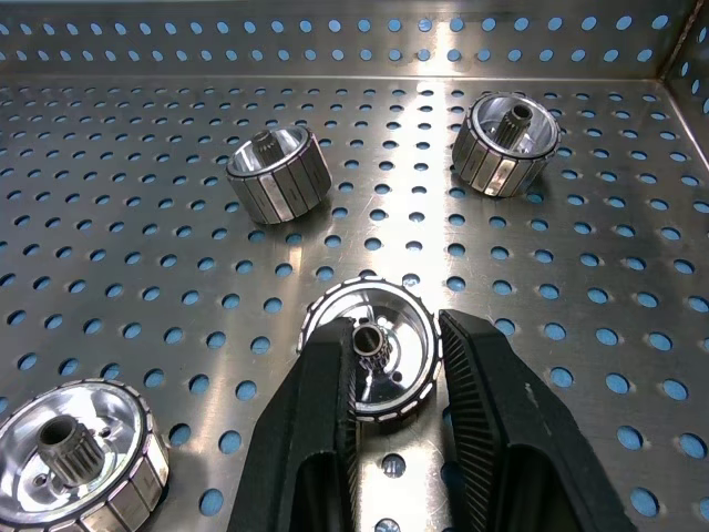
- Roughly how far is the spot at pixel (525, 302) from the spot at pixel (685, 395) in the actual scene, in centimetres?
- The distance from the spot at pixel (525, 302) to the spot at pixel (685, 395) is 5.0 cm.
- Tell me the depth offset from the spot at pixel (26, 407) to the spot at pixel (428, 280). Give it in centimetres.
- How much farther the spot at pixel (428, 280) is than the spot at pixel (26, 407) from the camera: 4.2 cm.
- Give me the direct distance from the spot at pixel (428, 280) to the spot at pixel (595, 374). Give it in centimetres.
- From the spot at pixel (428, 280) to the spot at pixel (595, 374) it is 5.8 cm.
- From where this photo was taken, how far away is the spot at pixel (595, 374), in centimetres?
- As far as I can tell, the spot at pixel (595, 374) is 12.8 cm from the camera.
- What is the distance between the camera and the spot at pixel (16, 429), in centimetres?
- The spot at pixel (16, 429) sits 10.7 cm from the camera.
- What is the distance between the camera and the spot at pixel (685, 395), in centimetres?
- From where the picture was taken, the spot at pixel (685, 395) is about 12.3 cm away.
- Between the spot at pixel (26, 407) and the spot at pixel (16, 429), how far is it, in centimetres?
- Straight-line distance, the spot at pixel (16, 429) to the spot at pixel (26, 407): 0.6 cm.
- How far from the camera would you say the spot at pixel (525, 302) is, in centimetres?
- The distance between the lens and the spot at pixel (525, 302) is 14.5 cm.
